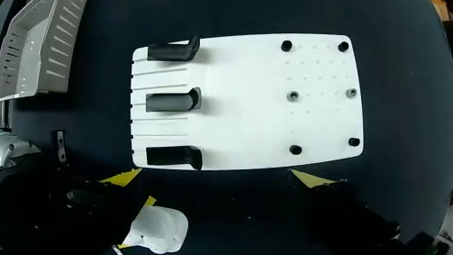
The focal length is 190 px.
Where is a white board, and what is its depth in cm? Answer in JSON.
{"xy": [285, 121], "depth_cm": 20.4}
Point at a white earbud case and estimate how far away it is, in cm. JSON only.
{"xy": [157, 229], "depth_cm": 9.5}
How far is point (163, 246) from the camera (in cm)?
8.9
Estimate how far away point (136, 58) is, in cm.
23.8
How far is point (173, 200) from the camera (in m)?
0.221
